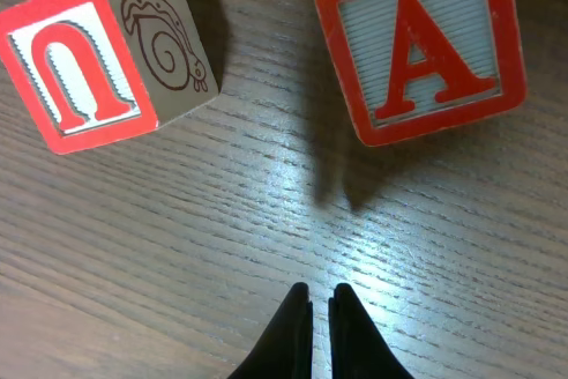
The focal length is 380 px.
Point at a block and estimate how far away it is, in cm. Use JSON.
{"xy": [98, 45], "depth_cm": 7.3}
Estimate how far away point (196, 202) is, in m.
0.121
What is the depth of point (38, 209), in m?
0.135
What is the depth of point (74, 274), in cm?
14.5
